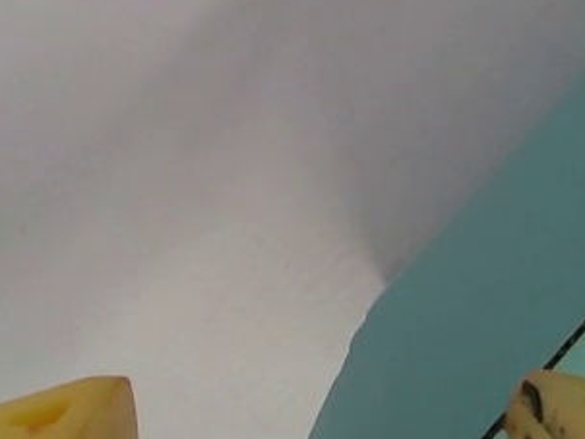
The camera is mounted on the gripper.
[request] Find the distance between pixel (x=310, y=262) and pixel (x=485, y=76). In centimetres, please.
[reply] Roughly 7.7 centimetres
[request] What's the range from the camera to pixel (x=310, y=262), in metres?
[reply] Roughly 0.234 metres
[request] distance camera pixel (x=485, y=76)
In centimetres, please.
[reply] Roughly 22.2 centimetres
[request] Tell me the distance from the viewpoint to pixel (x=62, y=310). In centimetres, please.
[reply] Roughly 24.5 centimetres
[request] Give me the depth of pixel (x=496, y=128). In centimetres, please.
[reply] Roughly 22.3 centimetres
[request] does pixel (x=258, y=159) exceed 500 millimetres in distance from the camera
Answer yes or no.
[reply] No
